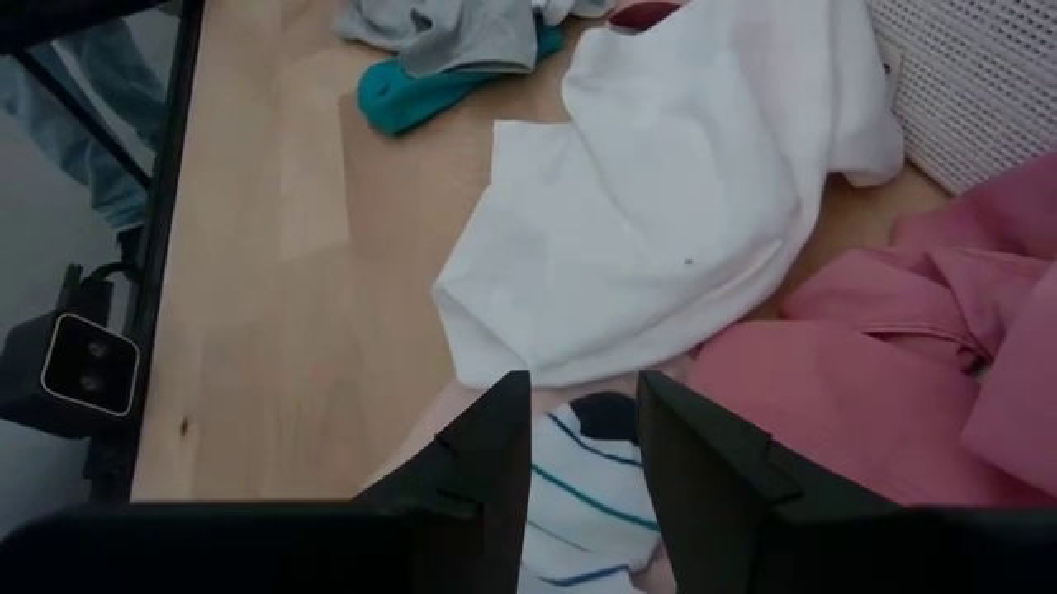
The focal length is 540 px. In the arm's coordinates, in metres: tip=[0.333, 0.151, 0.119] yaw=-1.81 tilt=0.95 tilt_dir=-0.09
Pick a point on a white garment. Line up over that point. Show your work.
White garment: pixel (639, 225)
Spot straight below the gripper: (619, 498)
Gap right in the picture ~ 0.019 m
Gap up in the picture ~ 0.111 m
Picture right, in the arm's axes = (cos(yaw), sin(yaw)) = (cos(-1.81), sin(-1.81)) = (-0.237, -0.972)
Picture up, in the arm's axes = (-sin(yaw), cos(yaw)) = (0.972, -0.237)
Move = gap right * picture right + gap up * picture up = 0.019 * (-0.237, -0.972) + 0.111 * (0.972, -0.237) = (0.103, -0.045) m
New position = tip + move = (0.333, 0.151) + (0.103, -0.045) = (0.436, 0.106) m
Distance to move = sqrt(0.103**2 + (-0.045)**2) = 0.112 m
Lined up already (within 0.02 m)? 0.112 >= 0.02, so no
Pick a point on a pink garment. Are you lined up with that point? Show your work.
Pink garment: pixel (849, 378)
Spot straight below the gripper: (619, 498)
Gap right in the picture ~ 0.085 m
Gap up in the picture ~ 0.035 m
Picture right, in the arm's axes = (cos(yaw), sin(yaw)) = (cos(-1.81), sin(-1.81)) = (-0.237, -0.972)
Picture up, in the arm's axes = (-sin(yaw), cos(yaw)) = (0.972, -0.237)
Move = gap right * picture right + gap up * picture up = 0.085 * (-0.237, -0.972) + 0.035 * (0.972, -0.237) = (0.014, -0.091) m
New position = tip + move = (0.333, 0.151) + (0.014, -0.091) = (0.347, 0.060) m
Distance to move = sqrt(0.014**2 + (-0.091)**2) = 0.092 m
Lined up (within 0.02 m)? 0.092 >= 0.02, so no
